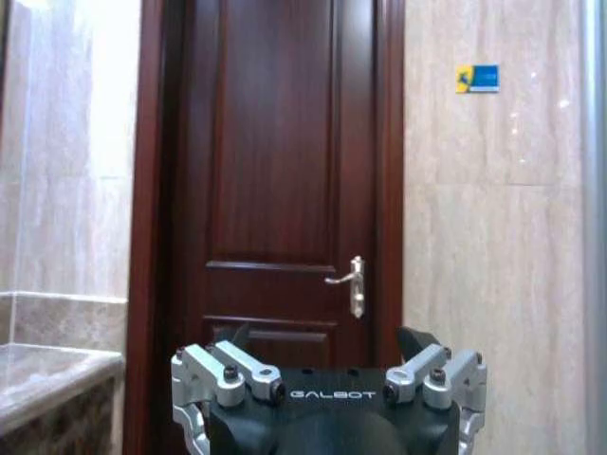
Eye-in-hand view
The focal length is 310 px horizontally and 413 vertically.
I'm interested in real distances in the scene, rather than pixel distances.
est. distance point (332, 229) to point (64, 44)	1009 millimeters.
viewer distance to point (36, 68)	1020 millimeters.
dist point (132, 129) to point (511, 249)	1181 millimeters.
